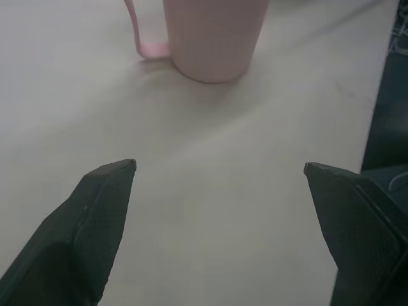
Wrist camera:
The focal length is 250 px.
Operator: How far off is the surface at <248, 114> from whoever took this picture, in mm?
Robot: About 201 millimeters.
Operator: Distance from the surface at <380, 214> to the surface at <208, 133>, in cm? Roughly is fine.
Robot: About 14 centimeters.
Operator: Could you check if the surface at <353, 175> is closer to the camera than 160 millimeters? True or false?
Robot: True.
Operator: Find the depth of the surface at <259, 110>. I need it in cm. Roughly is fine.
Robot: About 20 centimeters.
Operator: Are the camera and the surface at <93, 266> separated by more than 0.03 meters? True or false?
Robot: True.
